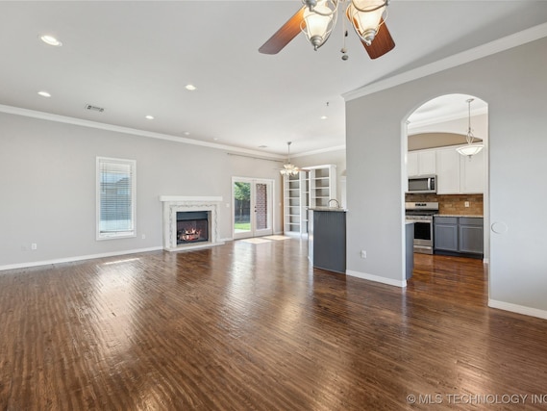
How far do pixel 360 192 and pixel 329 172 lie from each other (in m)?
4.96

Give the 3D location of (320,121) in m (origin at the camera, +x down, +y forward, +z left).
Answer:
(-1.98, 6.28, -1.12)

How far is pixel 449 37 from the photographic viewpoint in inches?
120

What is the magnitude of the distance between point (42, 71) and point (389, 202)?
17.7 feet

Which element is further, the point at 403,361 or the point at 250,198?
the point at 250,198

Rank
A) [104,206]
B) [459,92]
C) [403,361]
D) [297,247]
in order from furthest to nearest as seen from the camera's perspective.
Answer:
1. [297,247]
2. [104,206]
3. [459,92]
4. [403,361]

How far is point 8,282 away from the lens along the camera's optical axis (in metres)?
4.37

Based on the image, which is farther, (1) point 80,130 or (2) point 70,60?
(1) point 80,130

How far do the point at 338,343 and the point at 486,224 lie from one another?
4.76 metres

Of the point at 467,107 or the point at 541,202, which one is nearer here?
the point at 541,202

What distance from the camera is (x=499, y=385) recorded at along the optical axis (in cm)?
185

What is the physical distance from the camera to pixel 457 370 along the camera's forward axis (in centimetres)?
203

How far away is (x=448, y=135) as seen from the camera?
6.38 m

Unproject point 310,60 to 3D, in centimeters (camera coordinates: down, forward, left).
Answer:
(-192, 351, -48)

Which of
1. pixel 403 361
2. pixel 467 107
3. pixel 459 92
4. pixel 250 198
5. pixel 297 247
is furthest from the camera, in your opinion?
pixel 250 198

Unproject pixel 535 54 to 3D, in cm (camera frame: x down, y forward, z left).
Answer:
(-166, 291, -289)

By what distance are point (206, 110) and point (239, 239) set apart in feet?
16.2

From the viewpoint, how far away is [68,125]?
5873mm

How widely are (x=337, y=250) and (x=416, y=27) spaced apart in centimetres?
339

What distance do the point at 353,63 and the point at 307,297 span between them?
127 inches

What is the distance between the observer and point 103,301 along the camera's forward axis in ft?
11.6

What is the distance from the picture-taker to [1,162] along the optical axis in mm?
5107

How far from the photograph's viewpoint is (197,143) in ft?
26.6
